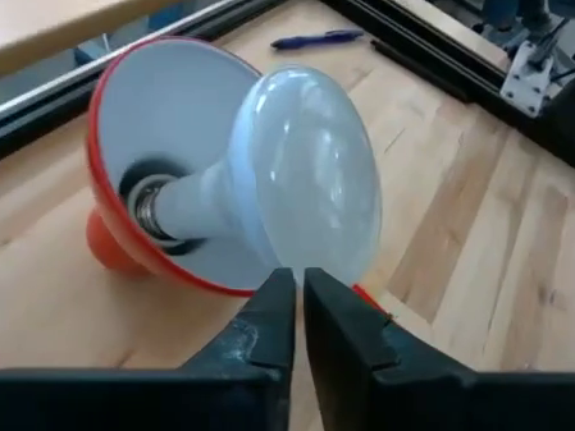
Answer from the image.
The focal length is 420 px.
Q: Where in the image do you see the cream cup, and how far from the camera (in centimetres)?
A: I can't find the cream cup in this picture.
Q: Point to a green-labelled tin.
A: There isn't a green-labelled tin in this view.
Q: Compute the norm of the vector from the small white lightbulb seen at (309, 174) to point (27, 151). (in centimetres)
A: 24.2 cm
